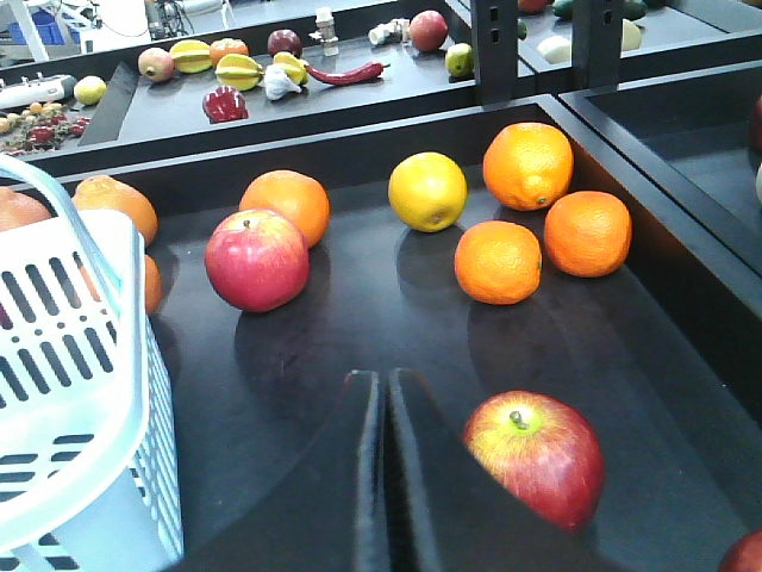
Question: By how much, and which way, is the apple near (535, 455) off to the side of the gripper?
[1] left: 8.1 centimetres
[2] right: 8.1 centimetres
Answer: [2] right: 8.1 centimetres

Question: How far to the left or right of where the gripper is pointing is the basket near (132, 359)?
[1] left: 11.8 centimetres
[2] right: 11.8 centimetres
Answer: [1] left: 11.8 centimetres

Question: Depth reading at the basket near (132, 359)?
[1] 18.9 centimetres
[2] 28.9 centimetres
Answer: [2] 28.9 centimetres

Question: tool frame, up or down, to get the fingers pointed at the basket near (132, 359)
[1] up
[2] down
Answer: [2] down

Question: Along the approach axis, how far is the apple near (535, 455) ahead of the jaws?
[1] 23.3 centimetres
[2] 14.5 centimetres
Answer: [2] 14.5 centimetres

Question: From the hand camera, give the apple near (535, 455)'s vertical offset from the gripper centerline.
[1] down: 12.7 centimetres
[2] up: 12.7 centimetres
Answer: [1] down: 12.7 centimetres

